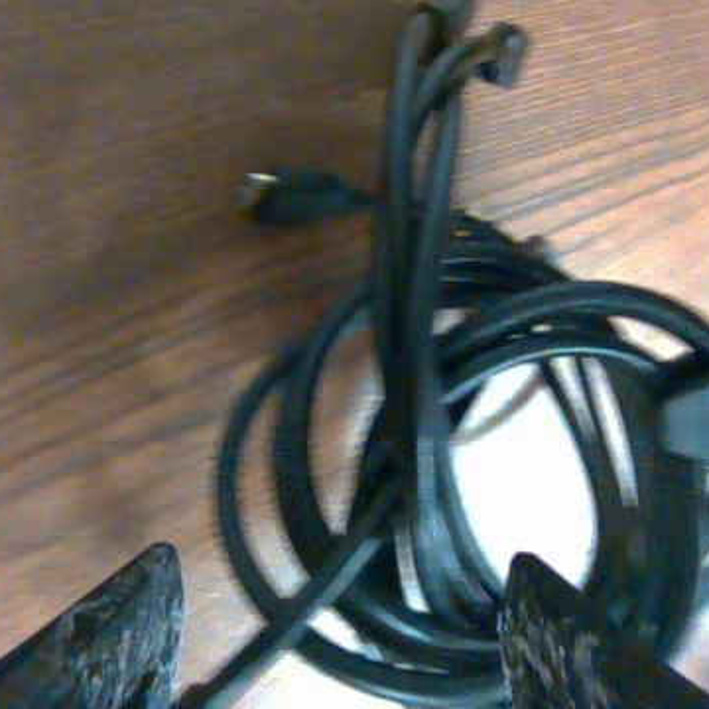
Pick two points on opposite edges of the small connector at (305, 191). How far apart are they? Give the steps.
Physical size ≈ 1.3 cm
Opposite edges: (305, 172), (305, 223)
Size in the image = 223 − 172 = 51 px
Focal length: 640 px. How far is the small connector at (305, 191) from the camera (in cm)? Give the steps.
Depth = focal length × physical size ÷ size in the image = 640 × 1.3 ÷ 51 = 16.3 cm
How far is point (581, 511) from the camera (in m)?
0.242
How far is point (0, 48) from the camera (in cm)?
13.0
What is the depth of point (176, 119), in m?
0.151
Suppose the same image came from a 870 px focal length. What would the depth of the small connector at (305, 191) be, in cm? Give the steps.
Depth = focal length × physical size ÷ size in the image = 870 × 1.3 ÷ 51 = 22.2 cm
